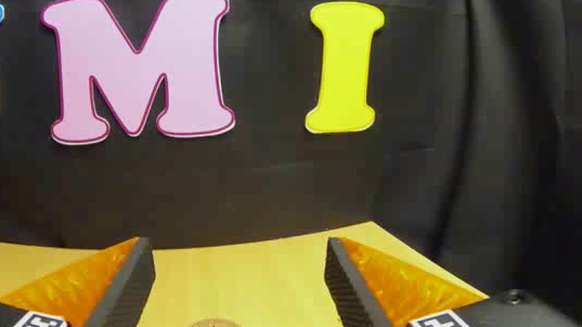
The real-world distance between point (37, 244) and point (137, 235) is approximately 10.2 inches.
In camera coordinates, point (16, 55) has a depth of 18.3 inches.
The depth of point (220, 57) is 24.5 inches.
